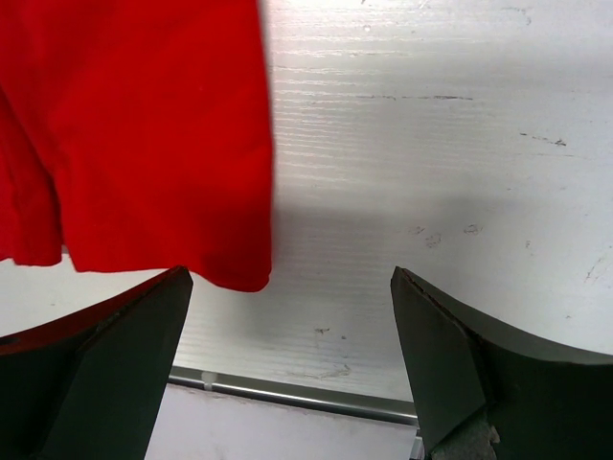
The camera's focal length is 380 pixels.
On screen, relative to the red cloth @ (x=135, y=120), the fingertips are lower.
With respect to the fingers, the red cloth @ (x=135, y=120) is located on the left.
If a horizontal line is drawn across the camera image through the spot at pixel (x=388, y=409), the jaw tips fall above it.
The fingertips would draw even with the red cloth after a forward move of 0.047 metres.
